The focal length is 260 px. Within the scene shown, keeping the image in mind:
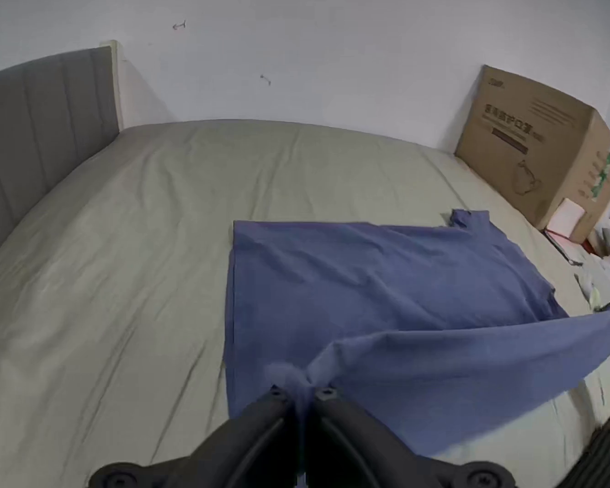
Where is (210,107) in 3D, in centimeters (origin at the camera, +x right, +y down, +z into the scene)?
(-35.9, -53.8, 88.3)

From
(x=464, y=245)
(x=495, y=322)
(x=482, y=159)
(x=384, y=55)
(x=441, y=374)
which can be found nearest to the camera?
(x=441, y=374)

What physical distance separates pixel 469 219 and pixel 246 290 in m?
0.495

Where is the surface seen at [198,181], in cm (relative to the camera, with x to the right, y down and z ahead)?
(-21.7, -13.2, 49.6)

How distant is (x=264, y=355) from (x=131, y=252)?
0.804 feet

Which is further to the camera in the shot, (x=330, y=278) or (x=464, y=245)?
(x=464, y=245)

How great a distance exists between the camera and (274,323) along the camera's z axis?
0.269 meters

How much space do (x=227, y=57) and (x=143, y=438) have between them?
3.492 ft

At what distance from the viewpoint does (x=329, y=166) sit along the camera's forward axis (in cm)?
63.4

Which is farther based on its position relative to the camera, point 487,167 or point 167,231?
point 487,167

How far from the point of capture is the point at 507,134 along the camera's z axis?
788mm

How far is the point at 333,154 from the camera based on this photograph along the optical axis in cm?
71.3

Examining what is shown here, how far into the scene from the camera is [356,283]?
0.326 meters

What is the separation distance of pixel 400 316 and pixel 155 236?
1.183 ft

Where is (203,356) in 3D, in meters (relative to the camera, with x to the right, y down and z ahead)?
(-0.101, 0.109, 0.227)

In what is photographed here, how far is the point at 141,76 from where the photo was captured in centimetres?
73.8

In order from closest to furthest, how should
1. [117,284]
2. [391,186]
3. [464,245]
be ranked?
[117,284] → [464,245] → [391,186]

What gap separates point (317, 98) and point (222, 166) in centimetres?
58.5

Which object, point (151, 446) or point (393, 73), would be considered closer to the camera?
point (151, 446)

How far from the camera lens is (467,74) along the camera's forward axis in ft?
2.855

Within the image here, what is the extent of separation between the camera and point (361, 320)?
0.941 feet

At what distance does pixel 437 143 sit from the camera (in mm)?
1097

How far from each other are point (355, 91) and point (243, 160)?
2.054 ft
